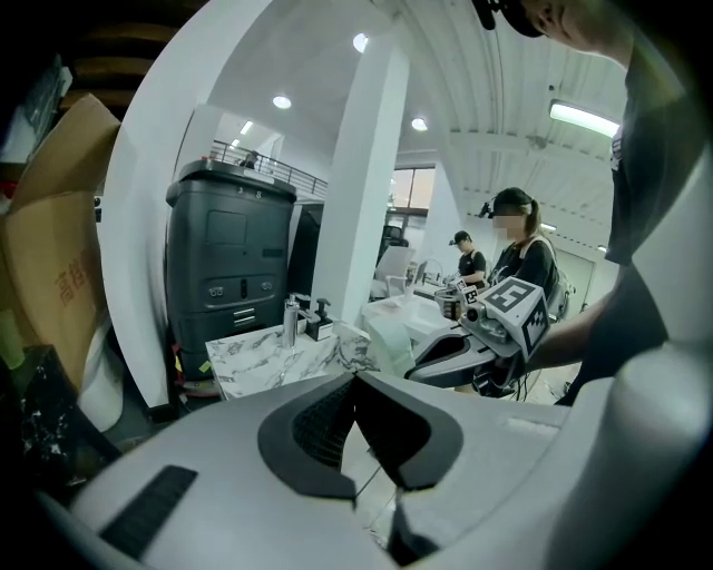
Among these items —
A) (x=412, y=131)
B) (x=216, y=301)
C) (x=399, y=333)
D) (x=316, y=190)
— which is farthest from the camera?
(x=316, y=190)

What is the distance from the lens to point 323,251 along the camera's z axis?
822 mm

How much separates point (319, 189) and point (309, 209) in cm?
555.7

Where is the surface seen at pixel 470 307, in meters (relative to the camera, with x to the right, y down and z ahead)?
(0.158, 0.032, 0.206)

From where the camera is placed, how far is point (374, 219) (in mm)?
762

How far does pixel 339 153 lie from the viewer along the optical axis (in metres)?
0.714

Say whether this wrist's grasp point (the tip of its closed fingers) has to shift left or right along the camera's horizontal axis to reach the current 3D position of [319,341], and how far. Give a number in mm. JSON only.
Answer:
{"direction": "left", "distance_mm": 134}

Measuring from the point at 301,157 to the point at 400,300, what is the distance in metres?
5.984

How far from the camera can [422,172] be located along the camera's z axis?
435.1 centimetres

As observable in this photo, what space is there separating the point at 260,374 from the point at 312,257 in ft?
2.552

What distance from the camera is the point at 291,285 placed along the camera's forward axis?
43.73 inches

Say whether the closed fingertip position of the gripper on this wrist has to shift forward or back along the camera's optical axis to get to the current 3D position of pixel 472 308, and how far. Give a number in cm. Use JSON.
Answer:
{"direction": "forward", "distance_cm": 9.2}

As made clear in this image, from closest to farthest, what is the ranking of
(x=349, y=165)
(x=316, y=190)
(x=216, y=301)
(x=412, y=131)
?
(x=216, y=301) < (x=349, y=165) < (x=412, y=131) < (x=316, y=190)

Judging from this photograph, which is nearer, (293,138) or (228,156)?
(228,156)

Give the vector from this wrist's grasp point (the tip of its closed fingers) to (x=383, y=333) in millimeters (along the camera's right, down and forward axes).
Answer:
(24, 4, 81)

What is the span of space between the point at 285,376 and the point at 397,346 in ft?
1.398

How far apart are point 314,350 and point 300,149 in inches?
250.82

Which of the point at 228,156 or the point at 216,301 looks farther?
the point at 228,156

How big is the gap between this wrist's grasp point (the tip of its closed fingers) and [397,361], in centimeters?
9.1

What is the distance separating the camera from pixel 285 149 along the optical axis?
14.318ft

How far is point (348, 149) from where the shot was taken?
68.0 cm

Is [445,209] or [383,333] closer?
[383,333]

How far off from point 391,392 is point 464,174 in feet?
12.647

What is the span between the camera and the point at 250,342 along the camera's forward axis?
1.368ft

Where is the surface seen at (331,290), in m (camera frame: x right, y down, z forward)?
(-0.119, 0.026, 0.802)

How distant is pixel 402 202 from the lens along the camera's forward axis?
489.8 cm

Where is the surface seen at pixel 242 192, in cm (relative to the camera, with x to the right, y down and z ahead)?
(-45.1, -36.9, 54.2)
